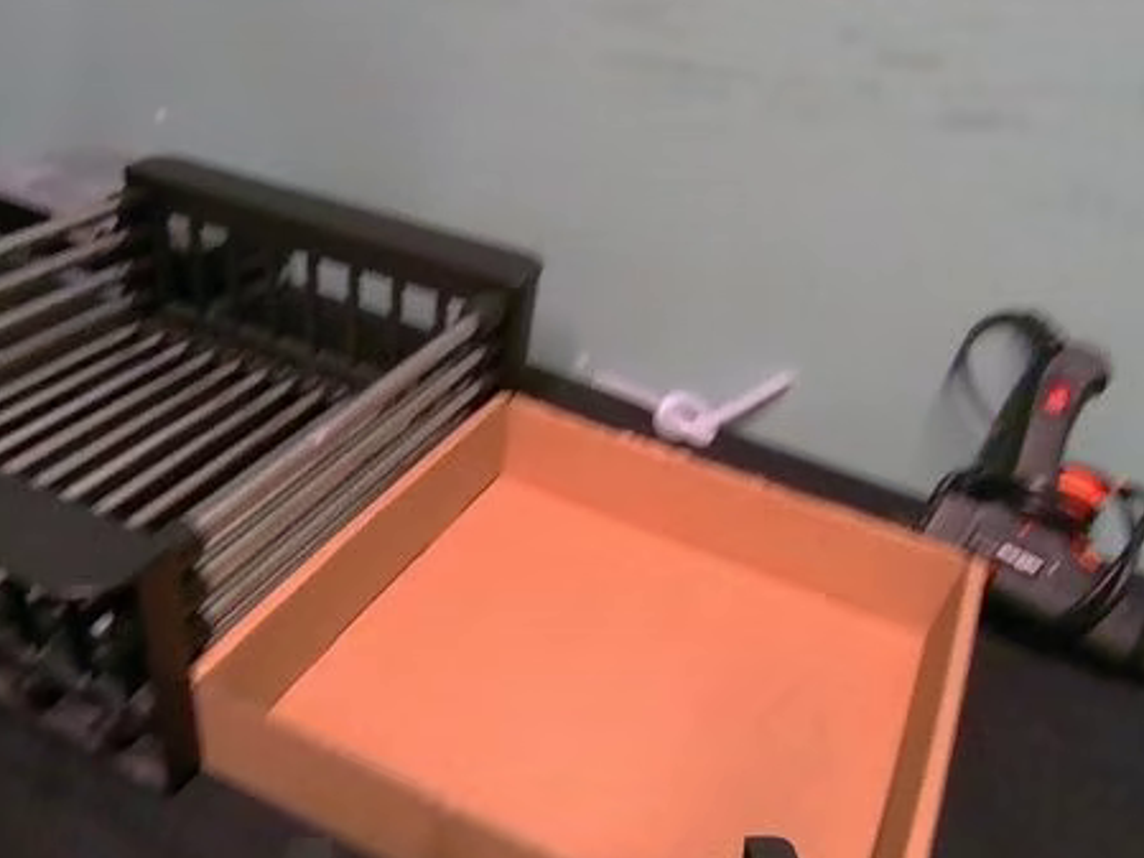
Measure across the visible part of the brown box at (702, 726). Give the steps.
Physical size: about 20.2 cm
Endpoints: (328, 544), (931, 838)
Size in pixels = sqrt((931 - 328)^2 + (838 - 544)^2) = 671 px
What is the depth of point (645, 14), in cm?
42.7
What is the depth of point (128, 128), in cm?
61.8
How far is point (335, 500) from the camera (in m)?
0.35
